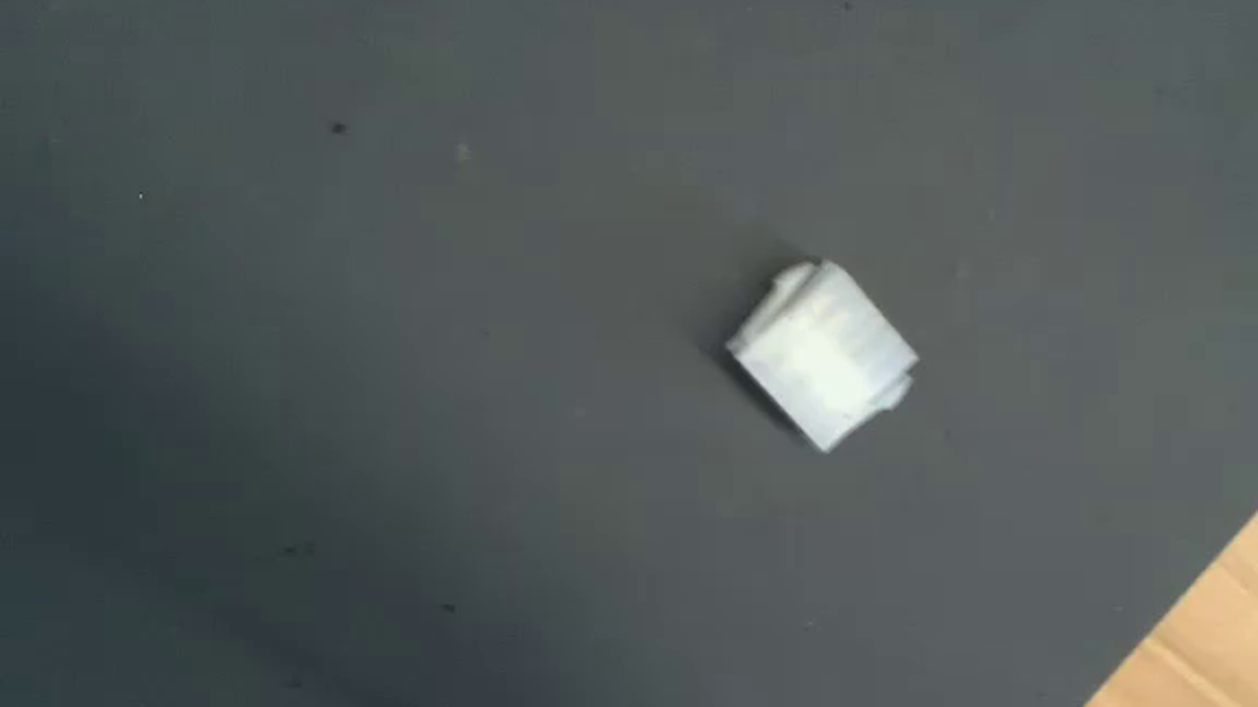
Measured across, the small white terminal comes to 3.0 cm.
